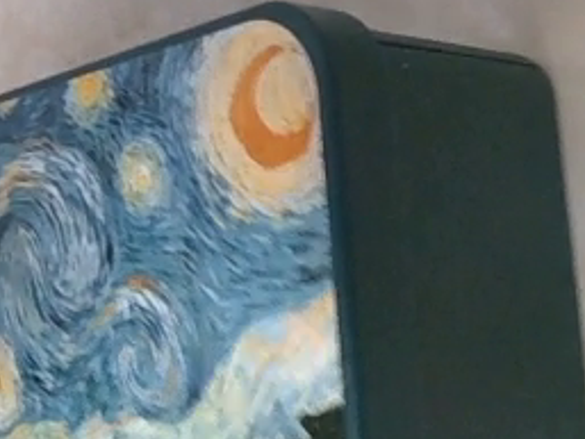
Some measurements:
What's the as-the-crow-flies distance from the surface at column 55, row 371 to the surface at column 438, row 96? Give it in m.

0.102

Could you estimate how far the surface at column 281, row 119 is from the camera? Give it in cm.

14.3

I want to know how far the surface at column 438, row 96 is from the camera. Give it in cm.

15.4

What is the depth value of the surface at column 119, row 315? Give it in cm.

17.7

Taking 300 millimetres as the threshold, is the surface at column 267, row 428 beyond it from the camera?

no

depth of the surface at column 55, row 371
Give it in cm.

19.5

